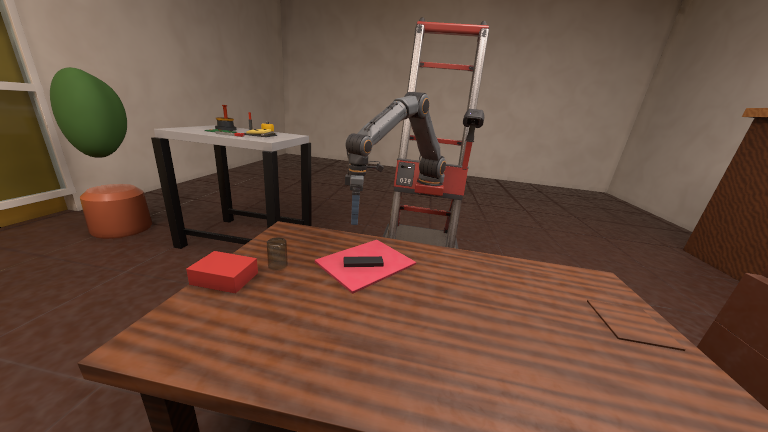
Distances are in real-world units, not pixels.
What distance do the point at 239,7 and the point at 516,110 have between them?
448.1 centimetres

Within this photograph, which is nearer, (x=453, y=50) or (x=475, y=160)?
(x=453, y=50)

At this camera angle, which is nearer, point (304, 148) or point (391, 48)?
point (304, 148)

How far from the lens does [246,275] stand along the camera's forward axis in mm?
897

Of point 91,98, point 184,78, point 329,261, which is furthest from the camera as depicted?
point 184,78

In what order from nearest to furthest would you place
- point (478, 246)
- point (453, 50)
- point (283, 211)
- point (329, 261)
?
1. point (329, 261)
2. point (478, 246)
3. point (283, 211)
4. point (453, 50)

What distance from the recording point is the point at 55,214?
2.248 meters

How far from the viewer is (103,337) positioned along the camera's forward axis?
1.213 metres

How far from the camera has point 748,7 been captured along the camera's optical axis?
3.060 metres

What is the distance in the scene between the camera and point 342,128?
5313 mm

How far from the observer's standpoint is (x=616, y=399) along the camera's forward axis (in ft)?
2.092

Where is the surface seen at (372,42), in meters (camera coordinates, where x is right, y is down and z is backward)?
(-0.196, -2.958, -4.732)

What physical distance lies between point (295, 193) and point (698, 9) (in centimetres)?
577.1

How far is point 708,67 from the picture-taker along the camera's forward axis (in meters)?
3.415

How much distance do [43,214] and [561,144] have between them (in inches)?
254.06

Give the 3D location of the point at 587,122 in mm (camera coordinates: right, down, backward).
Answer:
(3396, -1560, -4631)

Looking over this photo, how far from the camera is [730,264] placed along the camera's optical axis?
233.1cm

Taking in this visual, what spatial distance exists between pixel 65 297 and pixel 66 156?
1.503 m

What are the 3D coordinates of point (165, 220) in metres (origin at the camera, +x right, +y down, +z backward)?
(-1.833, 0.038, -2.328)

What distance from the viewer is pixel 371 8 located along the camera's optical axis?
4564 millimetres

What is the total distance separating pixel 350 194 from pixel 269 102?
270.5 cm

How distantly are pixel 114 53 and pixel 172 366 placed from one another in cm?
316.7
